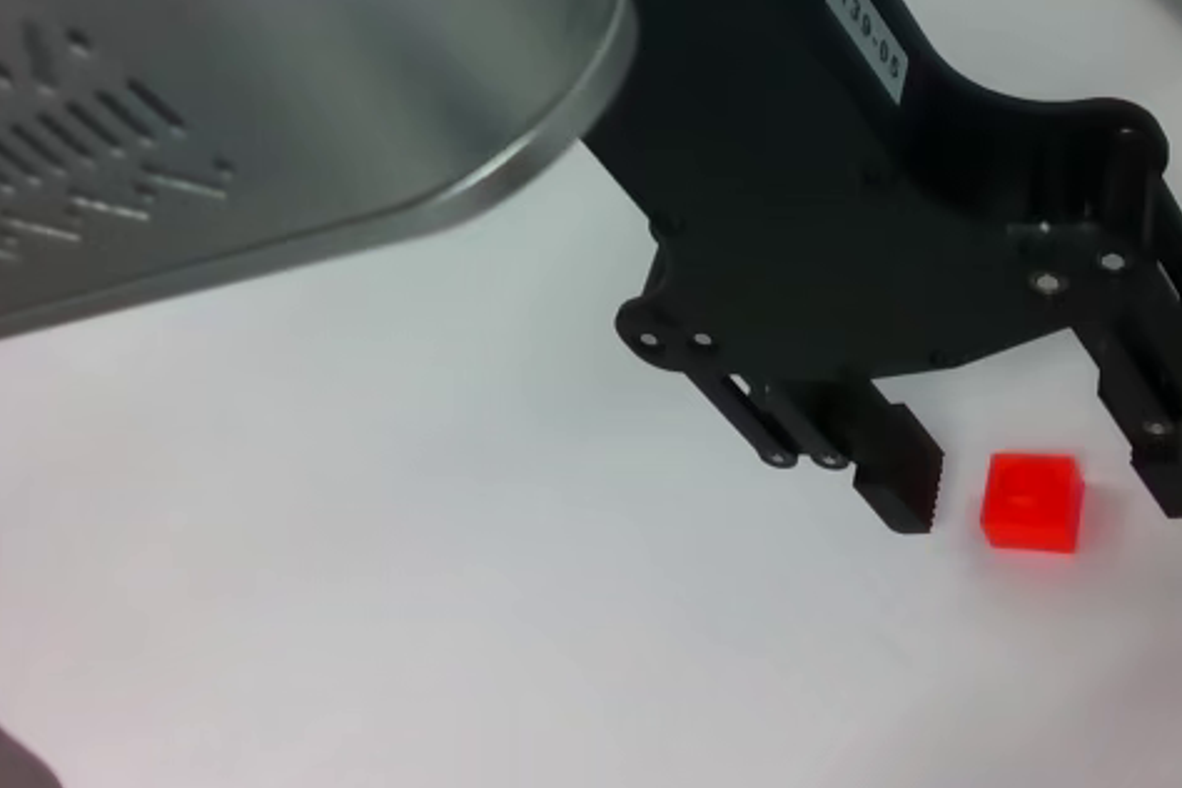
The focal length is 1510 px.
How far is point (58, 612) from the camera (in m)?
0.387
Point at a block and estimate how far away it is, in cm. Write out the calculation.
Location: (1036, 499)
Endpoints: (1028, 552), (1037, 453)
Apparent size = √((1037 − 1028)² + (552 − 453)²) = 99 px
Real size ≈ 1.8 cm
Depth = focal length × real size ÷ apparent size = 1510 × 1.8 ÷ 99 = 27.5 cm
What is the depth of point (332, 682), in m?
0.335
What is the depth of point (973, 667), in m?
0.273
